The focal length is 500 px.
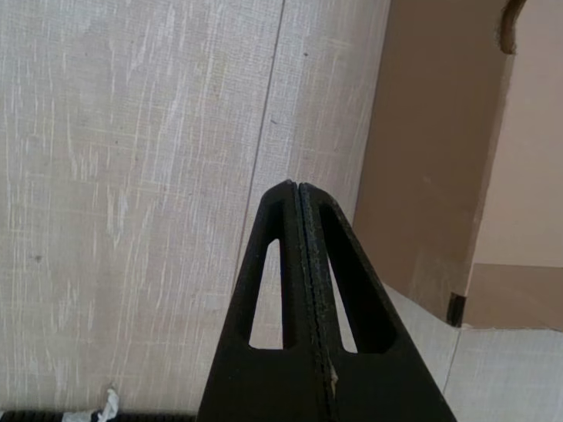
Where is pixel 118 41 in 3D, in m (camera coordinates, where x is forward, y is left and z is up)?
(0.291, 0.097, 0.101)

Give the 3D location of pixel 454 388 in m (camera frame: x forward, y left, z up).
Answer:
(0.428, -0.146, -0.151)

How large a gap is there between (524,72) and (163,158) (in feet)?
0.884

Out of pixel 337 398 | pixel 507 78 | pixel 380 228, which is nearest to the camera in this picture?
pixel 337 398

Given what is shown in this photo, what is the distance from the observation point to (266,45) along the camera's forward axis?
31.9 centimetres

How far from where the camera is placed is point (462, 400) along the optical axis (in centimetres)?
43.4

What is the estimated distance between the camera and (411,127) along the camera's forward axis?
0.305 metres

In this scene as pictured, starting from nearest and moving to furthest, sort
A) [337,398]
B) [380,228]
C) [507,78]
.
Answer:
[337,398], [507,78], [380,228]

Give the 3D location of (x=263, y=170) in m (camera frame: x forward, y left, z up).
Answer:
(0.336, 0.013, 0.027)

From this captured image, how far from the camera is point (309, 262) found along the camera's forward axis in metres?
0.096

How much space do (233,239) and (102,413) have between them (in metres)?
0.145

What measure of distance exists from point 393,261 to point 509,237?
0.144 metres

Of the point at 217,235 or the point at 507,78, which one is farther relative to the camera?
the point at 217,235

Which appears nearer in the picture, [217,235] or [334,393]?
[334,393]

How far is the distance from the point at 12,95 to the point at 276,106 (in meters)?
0.160

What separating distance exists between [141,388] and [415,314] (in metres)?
0.216

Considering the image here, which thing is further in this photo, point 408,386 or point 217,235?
point 217,235

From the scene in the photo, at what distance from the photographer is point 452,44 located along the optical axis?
274mm

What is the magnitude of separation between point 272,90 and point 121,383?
0.225m

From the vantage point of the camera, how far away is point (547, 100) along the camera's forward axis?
387mm

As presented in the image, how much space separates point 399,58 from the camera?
32.4cm

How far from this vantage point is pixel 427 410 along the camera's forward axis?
71mm

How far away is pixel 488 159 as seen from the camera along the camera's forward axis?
243 millimetres
